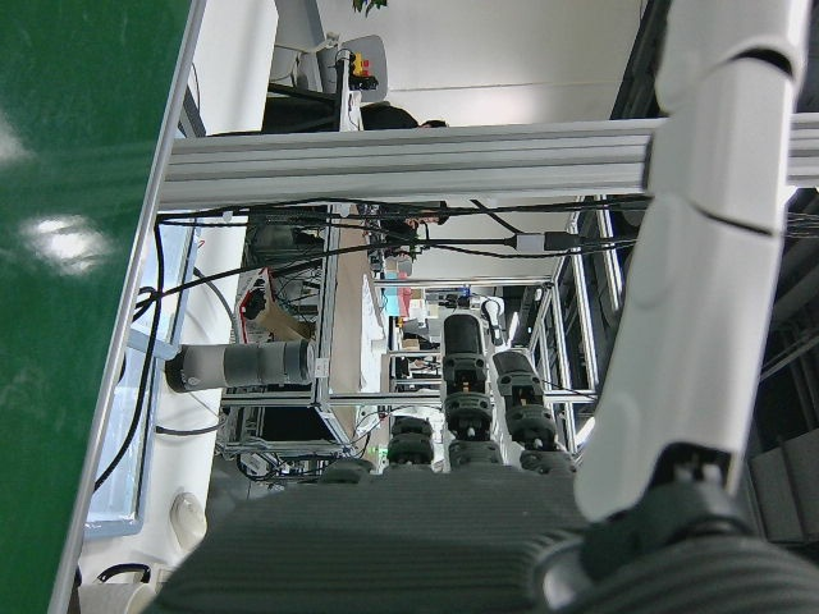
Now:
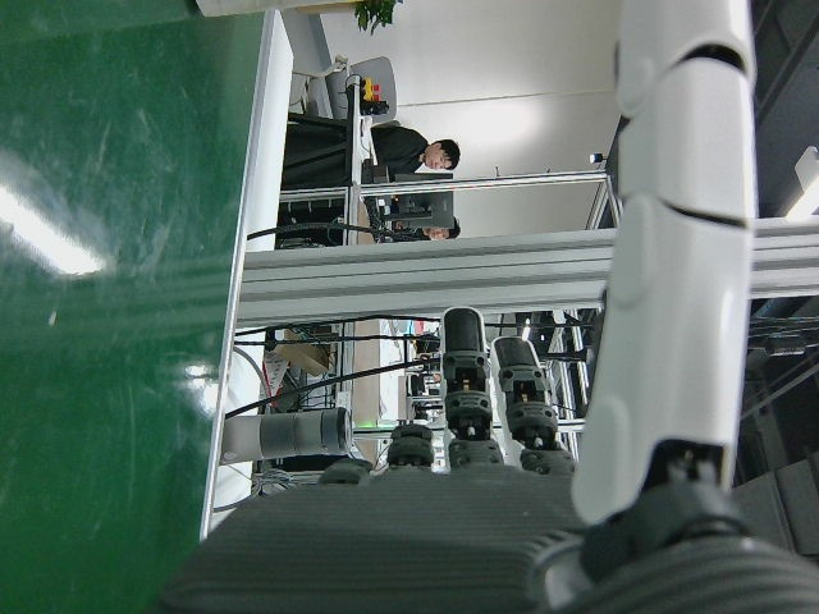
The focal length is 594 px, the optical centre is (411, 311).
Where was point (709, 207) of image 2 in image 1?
moved
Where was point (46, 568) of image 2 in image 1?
out of view
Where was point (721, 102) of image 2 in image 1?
moved
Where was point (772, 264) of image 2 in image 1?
hidden
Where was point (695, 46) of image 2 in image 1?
moved
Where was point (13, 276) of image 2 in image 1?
out of view
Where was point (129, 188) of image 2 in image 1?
out of view
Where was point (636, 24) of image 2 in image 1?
moved
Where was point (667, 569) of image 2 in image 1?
on the gripper
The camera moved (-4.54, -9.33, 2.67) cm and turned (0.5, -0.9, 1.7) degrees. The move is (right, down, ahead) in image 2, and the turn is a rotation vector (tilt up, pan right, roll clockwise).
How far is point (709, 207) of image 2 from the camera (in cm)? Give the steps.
Same point in image 1: it moved, so can't triangulate
Depth by eye ≈ 8.3 cm
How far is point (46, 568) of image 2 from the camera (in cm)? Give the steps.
Same point in image 1: out of view, so can't triangulate
Depth by eye ≈ 16.6 cm
